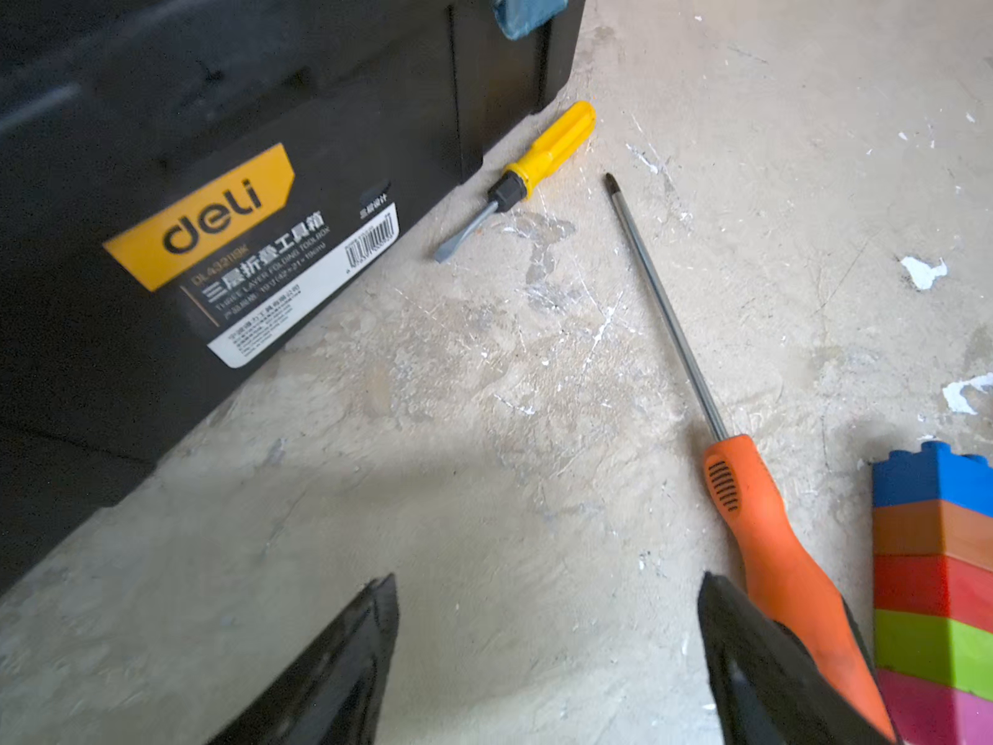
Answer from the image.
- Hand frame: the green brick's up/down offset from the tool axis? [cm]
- 5.5 centimetres down
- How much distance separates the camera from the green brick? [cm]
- roughly 14.0 centimetres
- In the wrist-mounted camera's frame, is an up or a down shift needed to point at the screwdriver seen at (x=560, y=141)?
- up
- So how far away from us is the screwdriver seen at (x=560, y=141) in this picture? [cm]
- roughly 22.4 centimetres
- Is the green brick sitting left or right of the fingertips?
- right
